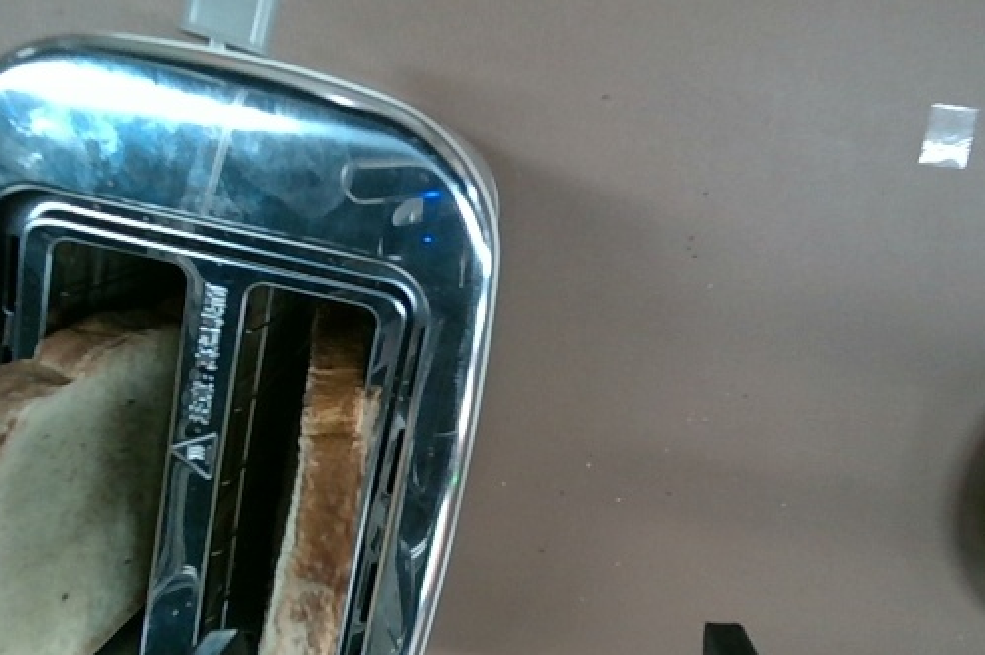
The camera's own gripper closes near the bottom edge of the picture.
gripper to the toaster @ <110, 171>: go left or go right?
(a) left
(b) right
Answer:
a
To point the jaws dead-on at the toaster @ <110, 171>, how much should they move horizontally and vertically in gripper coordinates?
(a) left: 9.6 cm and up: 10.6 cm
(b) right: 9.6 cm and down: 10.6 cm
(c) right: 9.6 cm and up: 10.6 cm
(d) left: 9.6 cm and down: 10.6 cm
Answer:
a
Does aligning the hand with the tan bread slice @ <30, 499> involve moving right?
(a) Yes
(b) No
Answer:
b
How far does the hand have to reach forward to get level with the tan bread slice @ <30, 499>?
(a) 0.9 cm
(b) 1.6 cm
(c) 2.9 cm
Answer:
c
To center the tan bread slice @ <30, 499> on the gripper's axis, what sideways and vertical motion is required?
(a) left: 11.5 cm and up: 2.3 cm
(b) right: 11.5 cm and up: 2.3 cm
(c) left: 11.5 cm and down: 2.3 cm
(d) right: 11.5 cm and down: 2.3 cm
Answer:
a
